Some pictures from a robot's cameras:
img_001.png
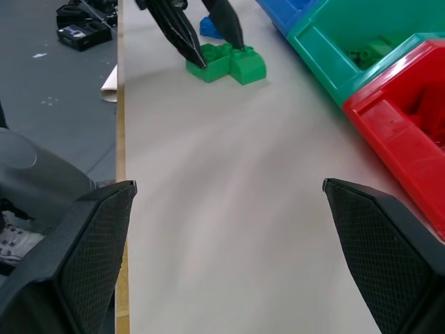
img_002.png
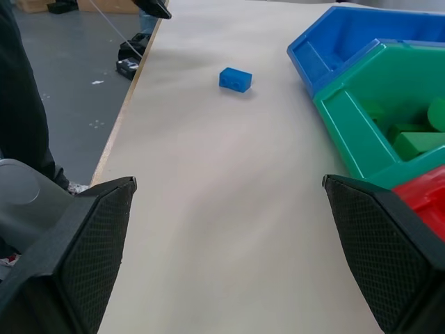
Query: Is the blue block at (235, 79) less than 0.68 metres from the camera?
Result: yes
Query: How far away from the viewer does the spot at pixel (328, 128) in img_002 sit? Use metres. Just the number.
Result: 0.210
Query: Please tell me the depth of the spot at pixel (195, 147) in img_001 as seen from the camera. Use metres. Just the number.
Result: 0.205
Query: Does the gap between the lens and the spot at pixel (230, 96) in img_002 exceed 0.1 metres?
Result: yes
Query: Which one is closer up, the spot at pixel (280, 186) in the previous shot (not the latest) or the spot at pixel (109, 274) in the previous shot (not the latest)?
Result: spot at pixel (109, 274) in the previous shot (not the latest)
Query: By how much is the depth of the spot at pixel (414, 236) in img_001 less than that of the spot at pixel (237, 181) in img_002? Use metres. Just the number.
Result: 0.133
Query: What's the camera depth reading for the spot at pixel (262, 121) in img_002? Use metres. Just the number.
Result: 0.254
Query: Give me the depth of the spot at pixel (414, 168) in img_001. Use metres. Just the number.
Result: 0.165
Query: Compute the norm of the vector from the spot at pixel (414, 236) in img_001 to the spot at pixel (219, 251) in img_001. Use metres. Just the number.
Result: 0.105
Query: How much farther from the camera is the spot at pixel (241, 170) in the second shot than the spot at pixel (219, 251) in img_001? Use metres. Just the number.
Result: 0.053
